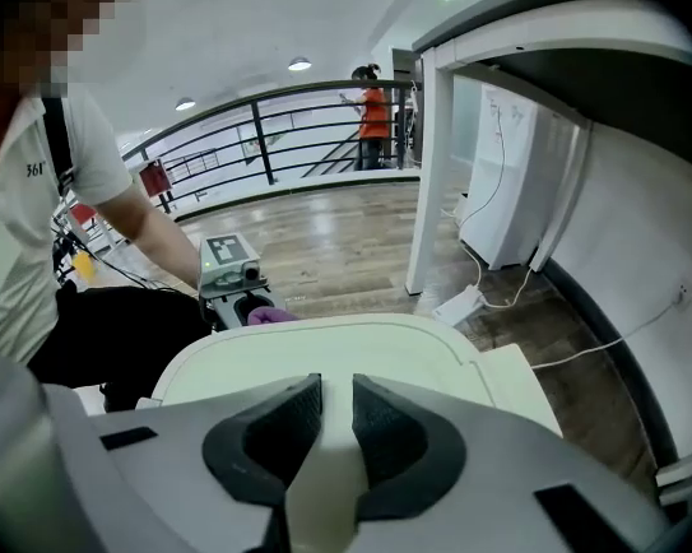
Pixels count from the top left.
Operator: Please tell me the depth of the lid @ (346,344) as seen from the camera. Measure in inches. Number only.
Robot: 5.4
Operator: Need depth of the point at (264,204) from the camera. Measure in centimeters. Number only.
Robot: 167.1
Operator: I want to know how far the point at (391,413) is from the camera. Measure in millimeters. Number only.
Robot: 72
